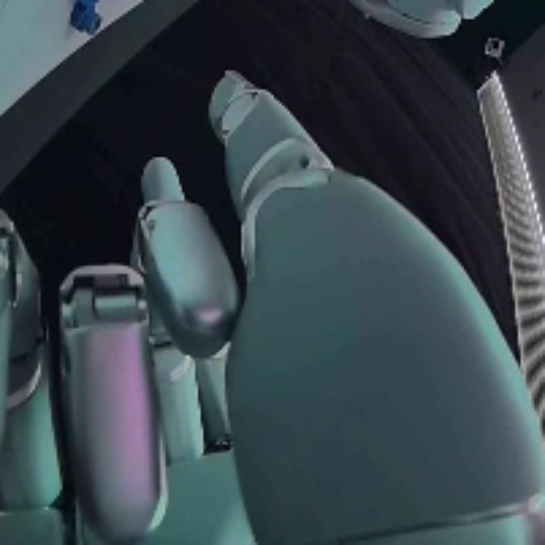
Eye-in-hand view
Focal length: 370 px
closest to cam between pixel x=521, y=212 and pixel x=71, y=79?
pixel x=71, y=79
Compute the depth of pixel x=470, y=71 in camera coordinates.
8.4 feet
Find out if pixel x=348, y=25 is farther than 2.6 feet from the camera
yes
Depth-wise, pixel x=418, y=71 or pixel x=4, y=109: which comes first?
pixel x=4, y=109
How far into the scene is pixel x=96, y=23, counting from the camera?
0.8 feet
How far does pixel x=521, y=212 sit from pixel x=96, y=23?
7.0 feet
